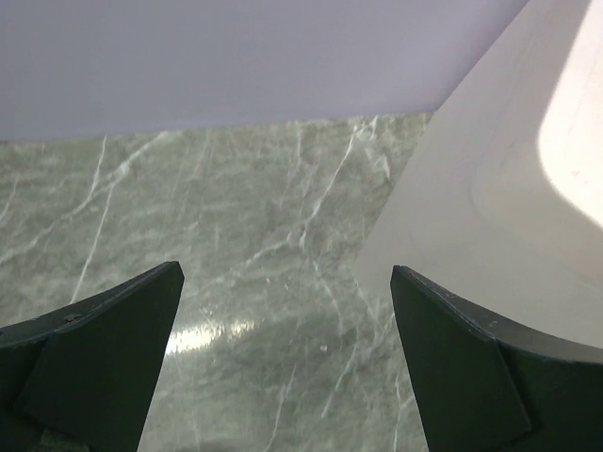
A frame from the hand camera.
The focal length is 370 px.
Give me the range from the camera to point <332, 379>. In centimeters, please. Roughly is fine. 38 centimeters
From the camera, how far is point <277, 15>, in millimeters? 320 millimeters
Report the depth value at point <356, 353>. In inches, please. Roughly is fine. 15 inches
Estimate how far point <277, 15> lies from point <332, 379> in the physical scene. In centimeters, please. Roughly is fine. 35 centimeters
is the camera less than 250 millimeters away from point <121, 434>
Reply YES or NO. YES
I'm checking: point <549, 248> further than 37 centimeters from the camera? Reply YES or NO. NO
